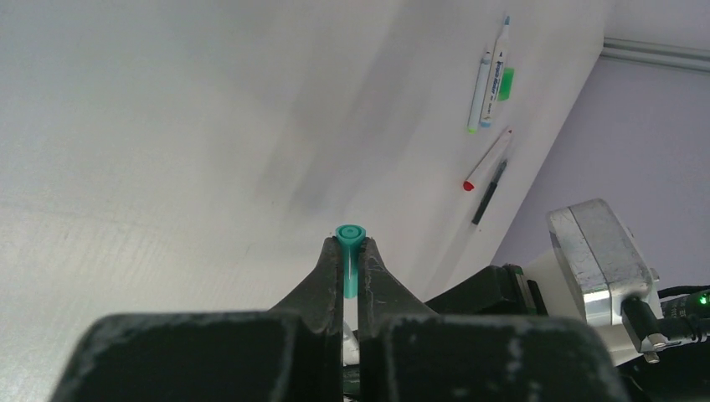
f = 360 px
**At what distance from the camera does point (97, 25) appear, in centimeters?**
~12.9 centimeters

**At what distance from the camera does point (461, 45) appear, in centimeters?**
~31.3 centimeters

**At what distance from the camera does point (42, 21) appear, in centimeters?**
~11.9 centimeters

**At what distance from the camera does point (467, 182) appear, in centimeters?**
~44.2 centimeters

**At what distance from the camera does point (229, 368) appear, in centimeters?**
~3.1 centimeters

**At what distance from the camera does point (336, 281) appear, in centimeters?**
~9.8 centimeters

